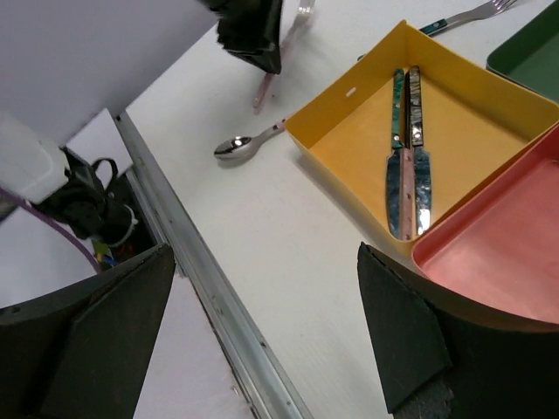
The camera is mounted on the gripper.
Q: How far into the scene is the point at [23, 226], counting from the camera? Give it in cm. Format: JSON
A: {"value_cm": 64.7}
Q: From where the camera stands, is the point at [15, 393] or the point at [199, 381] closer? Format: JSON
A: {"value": "point at [15, 393]"}
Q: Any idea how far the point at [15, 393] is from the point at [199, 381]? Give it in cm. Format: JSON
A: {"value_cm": 35.9}
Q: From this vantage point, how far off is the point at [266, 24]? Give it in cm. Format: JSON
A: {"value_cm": 40.2}
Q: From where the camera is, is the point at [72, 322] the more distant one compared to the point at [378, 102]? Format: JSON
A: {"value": false}
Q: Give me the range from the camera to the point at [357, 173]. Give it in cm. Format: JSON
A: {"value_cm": 40.8}
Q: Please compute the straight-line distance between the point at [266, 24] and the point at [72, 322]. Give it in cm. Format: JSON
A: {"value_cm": 41.1}
